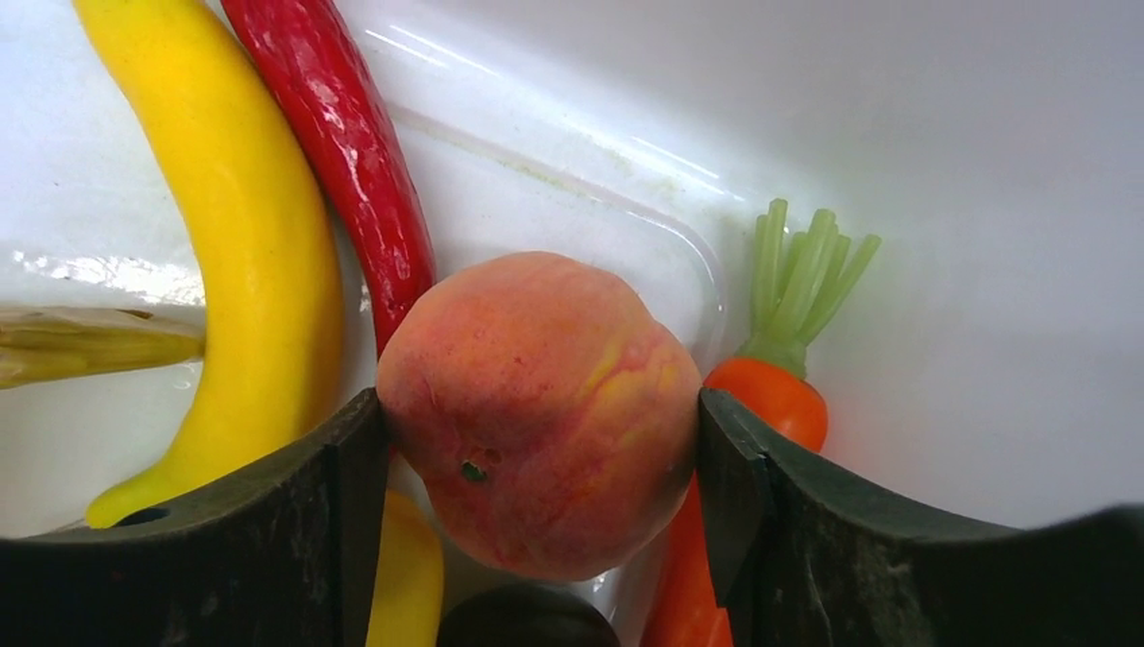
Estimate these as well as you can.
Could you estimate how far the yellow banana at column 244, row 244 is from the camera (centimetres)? 13.8 cm.
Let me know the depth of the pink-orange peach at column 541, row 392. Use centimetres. 11.1 cm.
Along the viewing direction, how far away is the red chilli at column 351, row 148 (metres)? 0.150 m.
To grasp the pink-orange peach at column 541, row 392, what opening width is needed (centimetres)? 6.4 cm.
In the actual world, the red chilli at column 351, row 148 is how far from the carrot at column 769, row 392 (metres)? 0.132 m.
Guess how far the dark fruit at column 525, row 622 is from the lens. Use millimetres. 159 mm.
